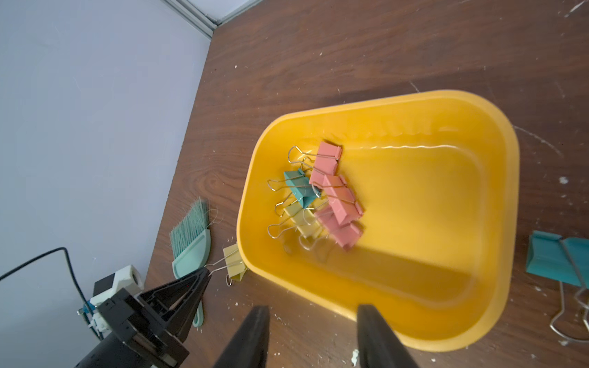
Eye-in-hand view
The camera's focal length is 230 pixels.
> Camera distance of the top pink clip located at column 341, row 196? Report lengths in cm.
25.6
> Roughly how far is the spot at pixel column 157, row 261 from the box located at column 514, row 179 in the actual scene? Report lengths in cm.
62.1
> Quick one: depth of the clips located at column 300, row 188? Report lengths in cm.
29.6
> 30 cm: is the box located at column 514, row 179 farther than that from the camera? Reply YES or NO.
NO
> distance camera the spot at pixel column 298, row 347
Report lengths in cm.
26.5
> The spot at pixel column 157, row 261 vs the spot at pixel column 531, row 152: is the first one nearer the camera? Reply YES or NO.
NO
> Quick one: depth of the spot at pixel column 126, row 169? Report lengths in cm.
55.1
> how far apart the spot at pixel column 298, row 347 and the clips located at column 300, row 188
Report lengths in cm.
17.2
